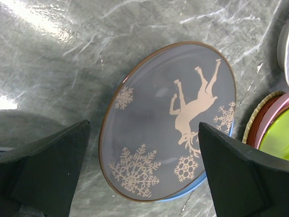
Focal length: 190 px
- Is the separation between the plate near (166, 121) and the tool tip below 6 cm? (yes/no)
- No.
